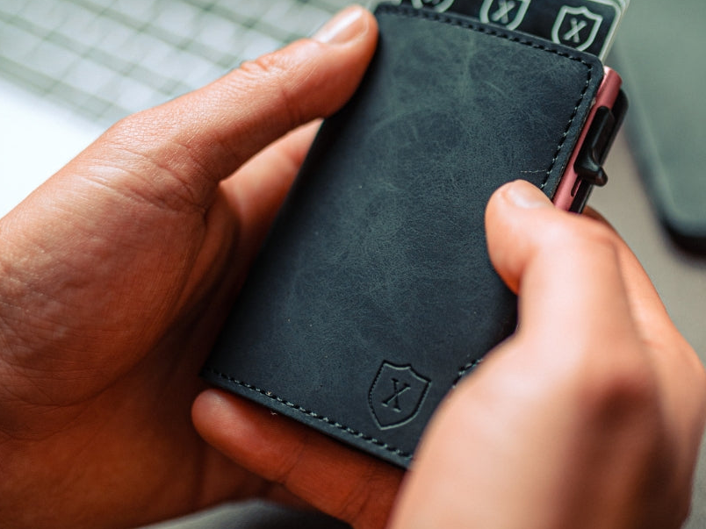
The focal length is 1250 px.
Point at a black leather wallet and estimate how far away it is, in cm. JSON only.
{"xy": [404, 232], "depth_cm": 30.9}
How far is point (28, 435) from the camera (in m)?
0.341
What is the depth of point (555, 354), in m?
0.265
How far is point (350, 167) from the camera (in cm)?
32.4
